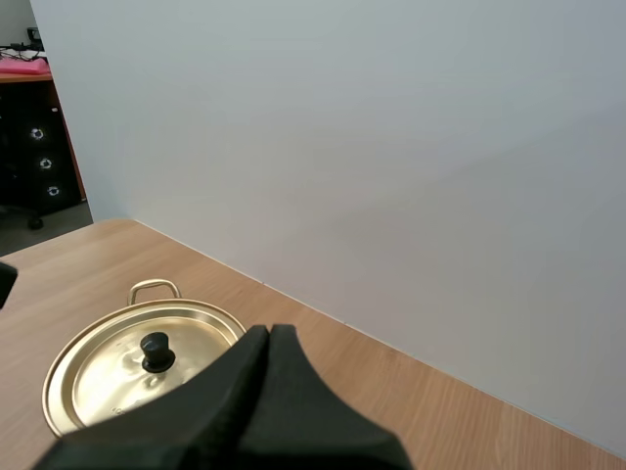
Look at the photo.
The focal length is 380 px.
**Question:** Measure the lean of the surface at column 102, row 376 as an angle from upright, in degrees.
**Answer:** 80°

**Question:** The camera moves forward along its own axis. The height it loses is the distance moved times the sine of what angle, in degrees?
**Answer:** 30°

